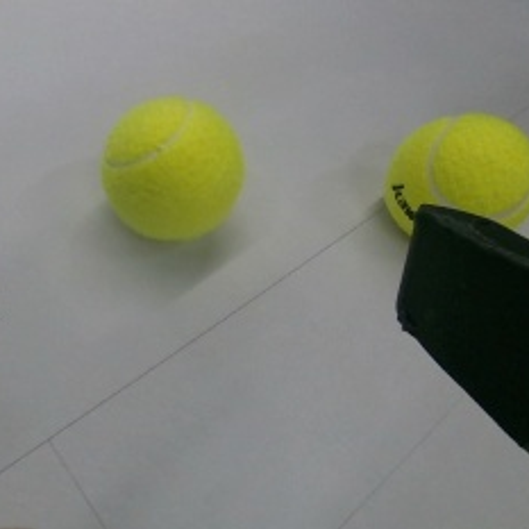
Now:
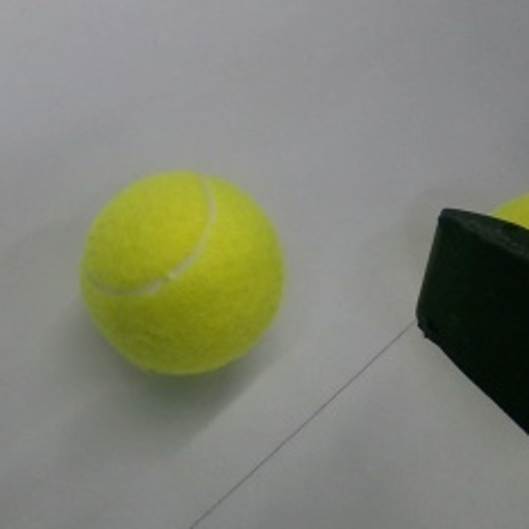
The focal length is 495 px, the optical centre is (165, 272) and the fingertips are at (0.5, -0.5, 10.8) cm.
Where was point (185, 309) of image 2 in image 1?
[171, 170]
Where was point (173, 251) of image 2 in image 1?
[164, 132]
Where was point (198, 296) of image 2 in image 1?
[181, 160]
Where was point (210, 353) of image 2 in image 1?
[190, 207]
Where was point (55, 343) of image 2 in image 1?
[80, 233]
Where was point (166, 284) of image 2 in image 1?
[159, 153]
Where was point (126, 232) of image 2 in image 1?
[133, 125]
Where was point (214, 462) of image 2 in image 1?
[197, 309]
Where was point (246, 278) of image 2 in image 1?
[213, 152]
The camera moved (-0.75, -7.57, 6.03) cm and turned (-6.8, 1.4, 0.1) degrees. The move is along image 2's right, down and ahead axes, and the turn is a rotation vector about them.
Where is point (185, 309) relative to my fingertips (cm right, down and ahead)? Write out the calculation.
Same point in image 1: (171, 170)
Lens distortion: small
With the camera's turn undone = (171, 170) rotated by (6.8, -1.4, -0.1) degrees = (159, 107)
Shift in y = 107 - 309 = -202 px
Pixels from centre = 107 - 272 = -165 px
Depth = (focal length * move down - pixels from centre * move ahead) / shift = (495 * (-7.57) - (-165) * 6.03) / (-202) = (-3747.15 - (-994.95)) / (-202) = -2752.2 / (-202) = 13.6 cm
Right of the camera = (x - centre x) * depth / focal length = (185 - 165) * 13.6 / 495 = 0.5 cm
Down from the camera = (y - centre y) * depth / focal length = (309 - 272) * 13.6 / 495 = 1.0 cm
From the fingertips = (right, down, depth) - fingertips = (0.5, 1.0, 13.6) - (0.5, -0.5, 10.8) = (0.0, 1.5, 2.8) cm
Between the fingers? no
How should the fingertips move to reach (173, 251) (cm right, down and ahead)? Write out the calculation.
Same point in image 1: (164, 132)
Lens distortion: small
With the camera's turn undone = (164, 132) rotated by (6.8, -1.4, -0.1) degrees = (151, 66)
Shift in y = 66 - 251 = -185 px
Pixels from centre = 66 - 272 = -206 px
Depth = (focal length * move down - pixels from centre * move ahead) / shift = (495 * (-7.57) - (-206) * 6.03) / (-185) = (-3747.15 - (-1242.18)) / (-185) = -2504.97 / (-185) = 13.5 cm
Right of the camera = (x - centre x) * depth / focal length = (173 - 165) * 13.5 / 495 = 0.2 cm
Down from the camera = (y - centre y) * depth / focal length = (251 - 272) * 13.5 / 495 = -0.6 cm
From the fingertips = (right, down, depth) - fingertips = (0.2, -0.6, 13.5) - (0.5, -0.5, 10.8) = (-0.3, -0.1, 2.7) cm
Between the fingers? no
